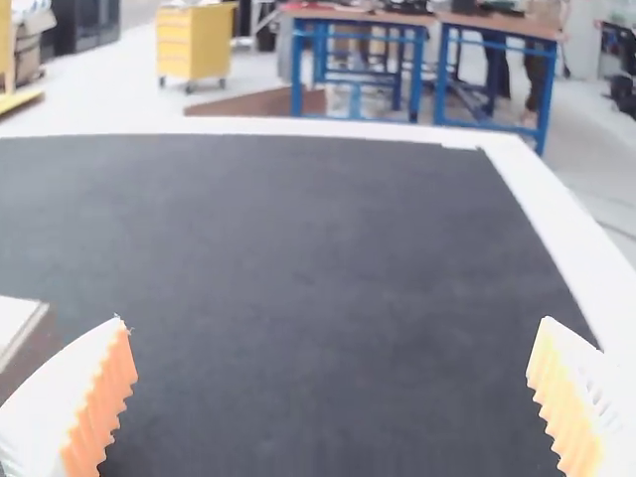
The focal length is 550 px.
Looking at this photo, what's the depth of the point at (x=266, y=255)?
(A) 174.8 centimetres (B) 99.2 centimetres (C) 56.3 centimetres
(C)
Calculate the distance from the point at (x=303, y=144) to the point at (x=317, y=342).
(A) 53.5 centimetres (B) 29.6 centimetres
(A)
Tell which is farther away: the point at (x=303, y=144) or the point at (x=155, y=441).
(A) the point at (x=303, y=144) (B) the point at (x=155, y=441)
(A)
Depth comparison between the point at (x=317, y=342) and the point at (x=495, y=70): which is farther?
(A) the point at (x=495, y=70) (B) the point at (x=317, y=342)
(A)
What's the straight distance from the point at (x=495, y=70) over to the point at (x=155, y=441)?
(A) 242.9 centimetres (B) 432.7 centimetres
(B)
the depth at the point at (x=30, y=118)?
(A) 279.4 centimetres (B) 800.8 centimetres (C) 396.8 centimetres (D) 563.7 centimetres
(C)
